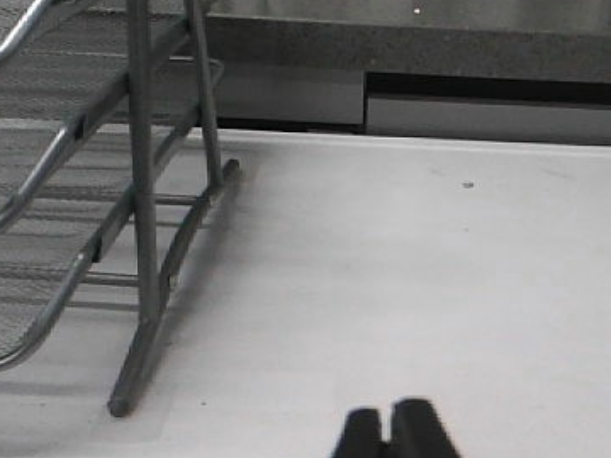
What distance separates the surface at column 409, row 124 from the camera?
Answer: 68.9 cm.
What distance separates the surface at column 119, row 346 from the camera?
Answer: 43.8 cm.
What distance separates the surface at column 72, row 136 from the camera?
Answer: 35.2 cm.
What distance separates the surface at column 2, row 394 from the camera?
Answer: 40.6 cm.
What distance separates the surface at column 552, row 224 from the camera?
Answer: 55.4 cm.
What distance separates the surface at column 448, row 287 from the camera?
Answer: 48.7 cm.
